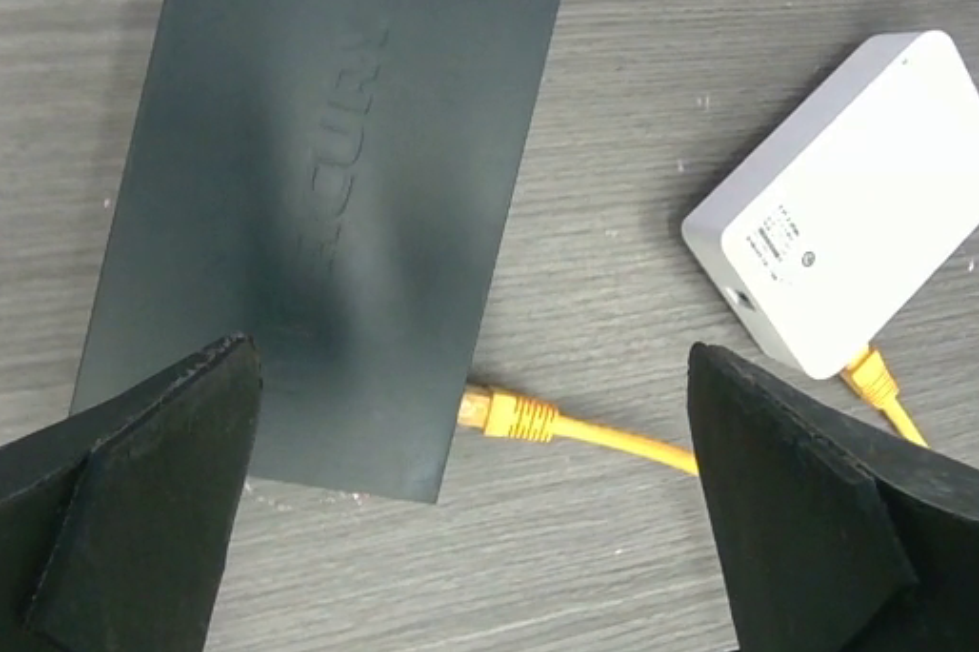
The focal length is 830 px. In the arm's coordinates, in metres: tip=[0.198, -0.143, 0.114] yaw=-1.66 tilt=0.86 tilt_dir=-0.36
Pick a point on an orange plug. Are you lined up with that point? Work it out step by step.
Orange plug: pixel (501, 412)
Going straight down, the gripper lands at: (392, 307)
Error right in the picture: about 0.033 m
Error up in the picture: about -0.032 m
Picture right, in the arm's axes = (cos(yaw), sin(yaw)) = (cos(-1.66), sin(-1.66)) = (-0.089, -0.996)
Picture up, in the arm's axes = (-sin(yaw), cos(yaw)) = (0.996, -0.089)
Move = error right * picture right + error up * picture up = 0.033 * (-0.089, -0.996) + (-0.032) * (0.996, -0.089) = (-0.035, -0.030) m
Target = tip + move = (0.198, -0.143) + (-0.035, -0.030) = (0.163, -0.173) m
Distance to move = sqrt((-0.035)^2 + (-0.030)^2) = 0.046 m
Lined up (within 0.02 m)? 0.046 >= 0.02, so no
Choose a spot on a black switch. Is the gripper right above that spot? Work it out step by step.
Black switch: pixel (328, 195)
Going straight down, the gripper lands at: (392, 307)
Error right in the picture: about -0.017 m
Error up in the picture: about 0.031 m
Picture right, in the arm's axes = (cos(yaw), sin(yaw)) = (cos(-1.66), sin(-1.66)) = (-0.089, -0.996)
Picture up, in the arm's axes = (-sin(yaw), cos(yaw)) = (0.996, -0.089)
Move = error right * picture right + error up * picture up = -0.017 * (-0.089, -0.996) + 0.031 * (0.996, -0.089) = (0.032, 0.014) m
Target = tip + move = (0.198, -0.143) + (0.032, 0.014) = (0.230, -0.129) m
Distance to move = sqrt(0.032^2 + 0.014^2) = 0.035 m
Lined up (within 0.02 m)? 0.035 >= 0.02, so no
